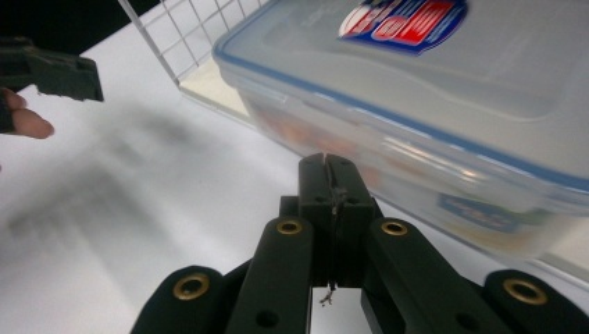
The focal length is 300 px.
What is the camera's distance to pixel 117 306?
0.595ft

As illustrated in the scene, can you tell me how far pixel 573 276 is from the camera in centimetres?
13.6

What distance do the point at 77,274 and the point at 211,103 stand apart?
0.163 metres

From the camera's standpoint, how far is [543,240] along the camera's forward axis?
12.9 cm

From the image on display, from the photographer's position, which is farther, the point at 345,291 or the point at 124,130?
the point at 124,130

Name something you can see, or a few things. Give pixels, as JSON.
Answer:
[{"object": "container", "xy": [429, 91]}]

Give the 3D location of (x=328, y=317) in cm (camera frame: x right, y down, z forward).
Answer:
(1.7, 7.7, 15.2)

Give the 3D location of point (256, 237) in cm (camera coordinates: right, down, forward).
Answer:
(-2.4, 4.4, 18.9)

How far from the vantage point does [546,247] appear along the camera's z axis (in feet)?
0.442

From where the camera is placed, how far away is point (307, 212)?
3.07 inches

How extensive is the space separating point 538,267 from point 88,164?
33.2cm

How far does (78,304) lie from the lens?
0.188 meters

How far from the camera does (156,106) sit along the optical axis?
0.996ft

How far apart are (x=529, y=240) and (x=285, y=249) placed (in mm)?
123

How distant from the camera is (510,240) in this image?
133 millimetres

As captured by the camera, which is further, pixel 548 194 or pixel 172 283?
pixel 548 194

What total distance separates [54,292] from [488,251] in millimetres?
262

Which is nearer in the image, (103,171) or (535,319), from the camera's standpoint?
(535,319)
